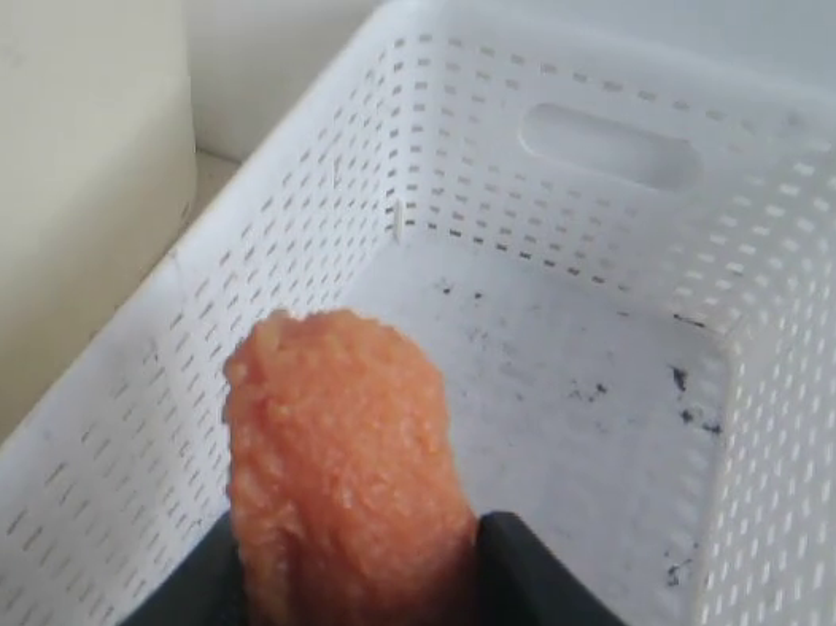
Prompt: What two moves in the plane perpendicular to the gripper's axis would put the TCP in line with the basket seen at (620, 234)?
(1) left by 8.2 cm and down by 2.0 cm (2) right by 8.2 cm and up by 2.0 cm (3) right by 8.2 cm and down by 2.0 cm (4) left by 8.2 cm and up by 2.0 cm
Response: 2

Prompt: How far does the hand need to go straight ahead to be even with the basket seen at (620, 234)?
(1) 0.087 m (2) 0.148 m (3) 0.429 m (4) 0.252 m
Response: 2

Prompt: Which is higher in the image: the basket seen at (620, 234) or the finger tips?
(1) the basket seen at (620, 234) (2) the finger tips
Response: 1

